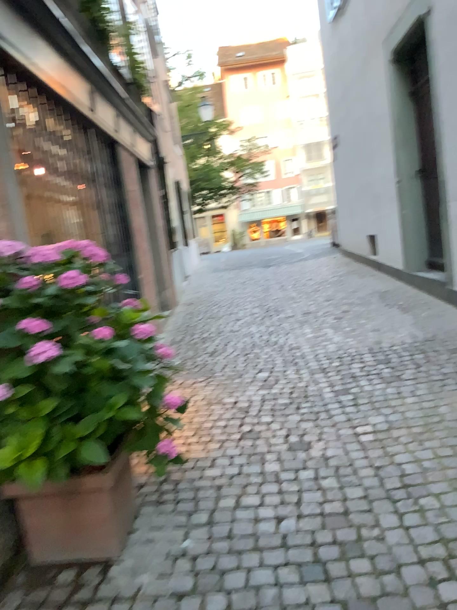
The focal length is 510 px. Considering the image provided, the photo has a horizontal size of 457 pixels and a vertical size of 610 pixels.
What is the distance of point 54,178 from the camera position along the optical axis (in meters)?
3.39

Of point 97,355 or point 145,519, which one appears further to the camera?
point 145,519

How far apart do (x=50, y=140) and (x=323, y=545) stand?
2.90 metres

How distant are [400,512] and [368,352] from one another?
2.24 meters

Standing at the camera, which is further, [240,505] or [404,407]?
[404,407]

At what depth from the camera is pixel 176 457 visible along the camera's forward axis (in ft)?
9.50

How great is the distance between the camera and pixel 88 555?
6.69ft

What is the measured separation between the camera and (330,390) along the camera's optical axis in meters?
3.65

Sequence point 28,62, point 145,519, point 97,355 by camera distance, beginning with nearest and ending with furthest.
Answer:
point 97,355 < point 145,519 < point 28,62

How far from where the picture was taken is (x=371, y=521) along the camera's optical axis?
2.14 metres

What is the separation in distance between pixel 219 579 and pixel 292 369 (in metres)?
2.42

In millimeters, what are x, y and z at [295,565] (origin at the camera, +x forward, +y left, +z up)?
(1944, -258, -1014)

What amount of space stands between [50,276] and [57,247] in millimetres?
306

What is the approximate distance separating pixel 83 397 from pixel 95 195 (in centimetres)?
283

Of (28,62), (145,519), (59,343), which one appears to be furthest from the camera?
(28,62)

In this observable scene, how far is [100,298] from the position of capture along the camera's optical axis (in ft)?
7.38

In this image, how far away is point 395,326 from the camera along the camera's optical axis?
4.92m

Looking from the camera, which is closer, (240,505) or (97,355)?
(97,355)

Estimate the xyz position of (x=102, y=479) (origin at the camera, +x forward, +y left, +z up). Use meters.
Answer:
(2.05, 0.50, -0.72)

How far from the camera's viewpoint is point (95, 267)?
2.38m

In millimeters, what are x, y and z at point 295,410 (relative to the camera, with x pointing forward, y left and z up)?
(3406, -452, -744)

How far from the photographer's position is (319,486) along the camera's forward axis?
2.46m

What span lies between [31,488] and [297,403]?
2.22m
